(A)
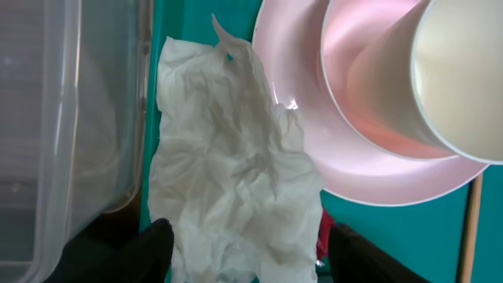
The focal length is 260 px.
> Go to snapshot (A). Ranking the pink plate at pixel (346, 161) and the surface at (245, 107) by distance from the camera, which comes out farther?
the pink plate at pixel (346, 161)
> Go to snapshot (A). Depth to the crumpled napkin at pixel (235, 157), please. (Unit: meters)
roughly 0.137 metres
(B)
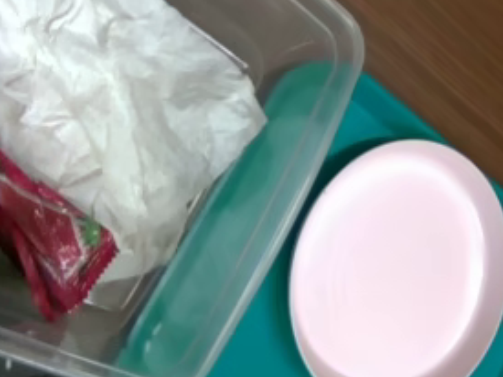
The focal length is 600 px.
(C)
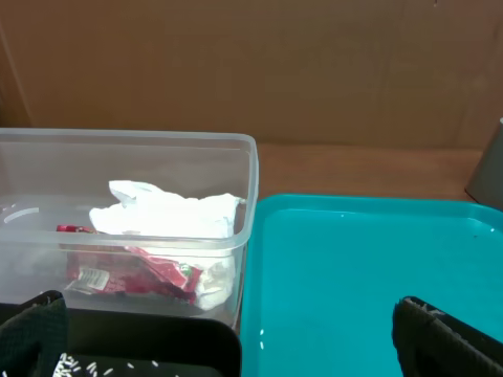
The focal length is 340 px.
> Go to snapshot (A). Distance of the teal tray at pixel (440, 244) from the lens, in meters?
roughly 0.197 metres
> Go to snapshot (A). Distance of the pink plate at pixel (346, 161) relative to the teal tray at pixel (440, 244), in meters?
roughly 0.105 metres
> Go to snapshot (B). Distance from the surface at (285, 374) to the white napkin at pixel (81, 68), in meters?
roughly 0.217 metres
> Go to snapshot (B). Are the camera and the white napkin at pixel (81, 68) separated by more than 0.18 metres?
yes
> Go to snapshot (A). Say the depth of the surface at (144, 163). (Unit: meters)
roughly 0.167 metres
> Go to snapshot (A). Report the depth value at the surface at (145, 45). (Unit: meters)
roughly 0.163 metres
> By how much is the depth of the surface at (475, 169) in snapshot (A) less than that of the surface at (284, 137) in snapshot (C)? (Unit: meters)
0.453 metres
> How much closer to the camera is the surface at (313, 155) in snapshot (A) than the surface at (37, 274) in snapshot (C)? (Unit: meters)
0.070 metres
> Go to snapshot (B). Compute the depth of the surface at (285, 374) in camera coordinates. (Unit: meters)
roughly 0.376 metres
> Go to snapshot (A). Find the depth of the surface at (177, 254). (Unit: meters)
roughly 0.157 metres
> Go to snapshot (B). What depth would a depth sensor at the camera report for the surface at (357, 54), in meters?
roughly 0.267 metres
